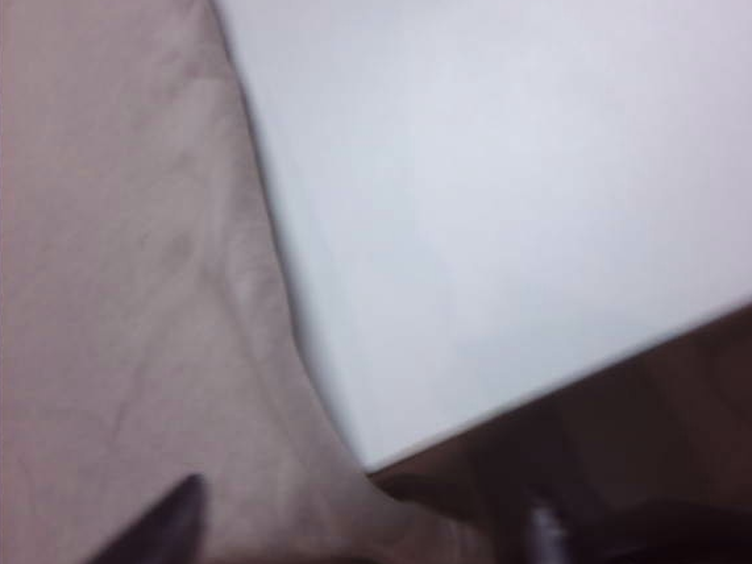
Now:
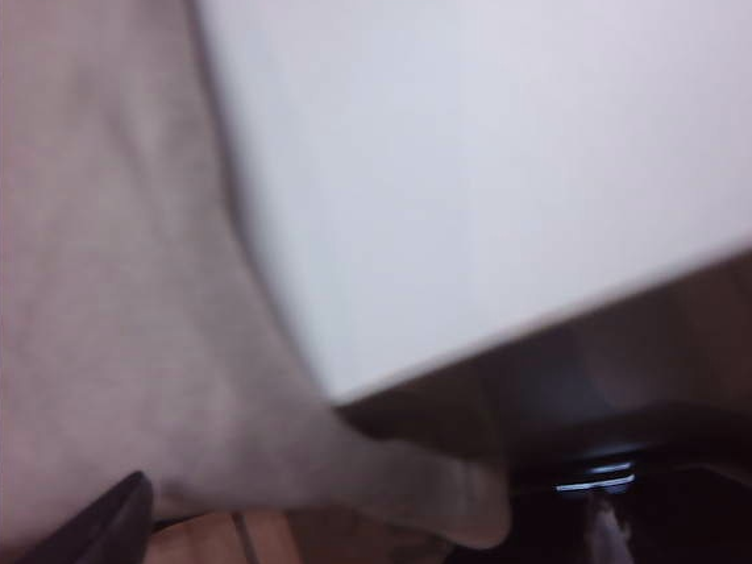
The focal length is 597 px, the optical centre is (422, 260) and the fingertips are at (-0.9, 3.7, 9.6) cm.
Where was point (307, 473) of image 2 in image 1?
[348, 524]
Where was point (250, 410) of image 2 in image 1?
[306, 478]
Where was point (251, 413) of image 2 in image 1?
[306, 480]
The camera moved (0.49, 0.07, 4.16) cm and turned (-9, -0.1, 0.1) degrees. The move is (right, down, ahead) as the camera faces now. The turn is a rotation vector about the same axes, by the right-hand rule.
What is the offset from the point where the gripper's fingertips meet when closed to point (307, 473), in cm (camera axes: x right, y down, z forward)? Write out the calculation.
Same point in image 1: (348, 524)
Lens distortion: small
Without the rotation = (348, 524) rotated by (9, 0.1, -0.1) degrees = (353, 418)
Disparity in y = 418 - 473 = -55 px
Pixels from centre = 418 - 260 = 158 px
Depth = (focal length * move down - pixels from centre * move ahead) / disparity = (597 * 0.07 - 158 * 4.16) / (-55) = (41.79 - 657.28) / (-55) = -615.49 / (-55) = 11.2 cm
Right of the camera = (x - centre x) * depth / focal length = (307 - 422) * 11.2 / 597 = -2.2 cm
Down from the camera = (y - centre y) * depth / focal length = (473 - 260) * 11.2 / 597 = 4.0 cm
Offset = (right, down, depth) - fingertips = (-2.2, 4.0, 11.2) - (-0.9, 3.7, 9.6) = (-1.3, 0.3, 1.6) cm
Between the fingers? maybe
